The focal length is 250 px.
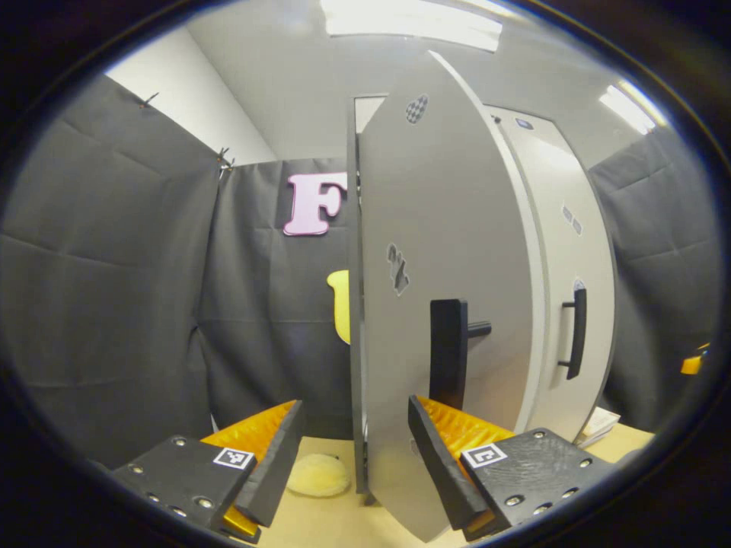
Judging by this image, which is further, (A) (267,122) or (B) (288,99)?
(A) (267,122)

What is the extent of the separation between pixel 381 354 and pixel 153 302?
2.554 feet

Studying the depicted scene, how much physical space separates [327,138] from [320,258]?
2.627 m

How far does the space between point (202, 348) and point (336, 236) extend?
76.2 centimetres

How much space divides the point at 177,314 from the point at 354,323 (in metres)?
0.750

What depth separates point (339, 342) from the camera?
2.752ft

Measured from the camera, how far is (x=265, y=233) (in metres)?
0.947

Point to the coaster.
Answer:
[319,476]

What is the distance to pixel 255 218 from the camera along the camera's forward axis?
961 mm

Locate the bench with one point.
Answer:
[342,525]

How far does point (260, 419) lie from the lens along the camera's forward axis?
10.5 centimetres

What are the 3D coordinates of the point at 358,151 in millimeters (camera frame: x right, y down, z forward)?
(-12, -261, 402)

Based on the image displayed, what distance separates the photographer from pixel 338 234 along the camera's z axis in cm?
96.4

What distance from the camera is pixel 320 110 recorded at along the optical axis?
213.2 cm

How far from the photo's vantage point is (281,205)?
3.271 feet

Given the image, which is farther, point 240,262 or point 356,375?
point 240,262

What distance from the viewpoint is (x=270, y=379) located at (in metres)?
0.794

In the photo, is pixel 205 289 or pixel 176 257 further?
pixel 205 289

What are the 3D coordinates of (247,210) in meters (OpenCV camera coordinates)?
(-0.529, -0.327, 0.968)
